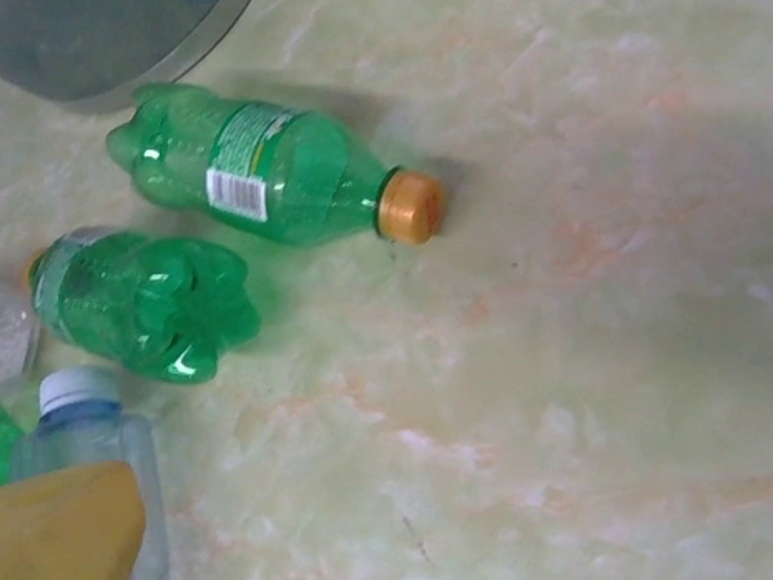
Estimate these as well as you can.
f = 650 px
Q1. Turning the photo upside down by spinning it 180 degrees, on which side would the white cap at pixel (x=85, y=383) appear, right or left?
A1. right

Q2. Which should a helper touch first if told to work through the objects from left to right in this photo, the orange-capped green plastic bottle at pixel (x=281, y=173) or the white cap at pixel (x=85, y=383)?
A2. the white cap

